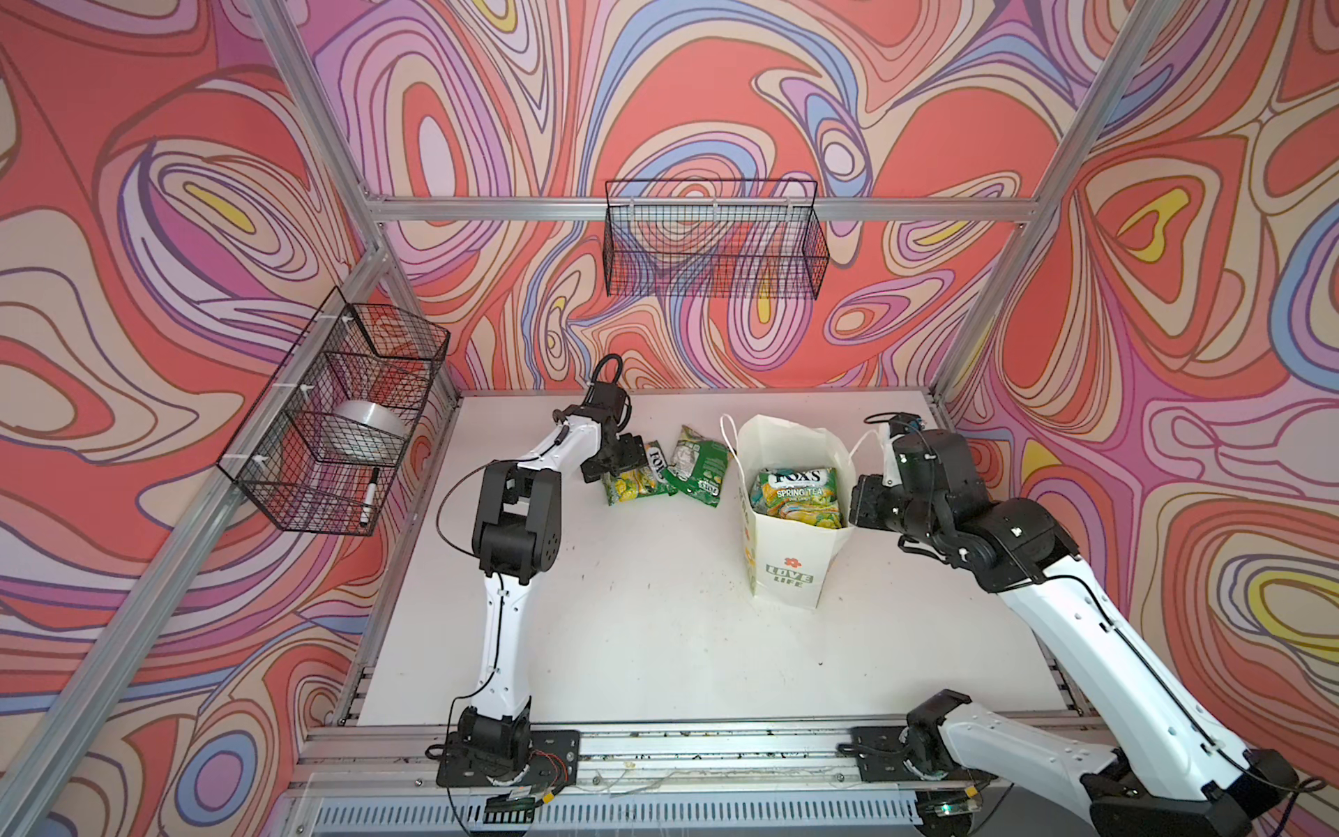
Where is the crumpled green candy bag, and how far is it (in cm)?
(698, 469), 104.5 cm
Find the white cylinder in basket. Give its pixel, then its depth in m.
(359, 422), 0.699 m
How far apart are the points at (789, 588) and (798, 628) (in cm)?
10.6
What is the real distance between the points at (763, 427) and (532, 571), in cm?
43.3
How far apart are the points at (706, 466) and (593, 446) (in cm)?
32.9
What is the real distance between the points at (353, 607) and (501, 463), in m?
0.50
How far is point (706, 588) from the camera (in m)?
0.92
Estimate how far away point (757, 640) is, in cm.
86.5
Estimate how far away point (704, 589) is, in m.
0.92
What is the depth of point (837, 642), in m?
0.86
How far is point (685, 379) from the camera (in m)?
1.26
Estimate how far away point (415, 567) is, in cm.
94.5
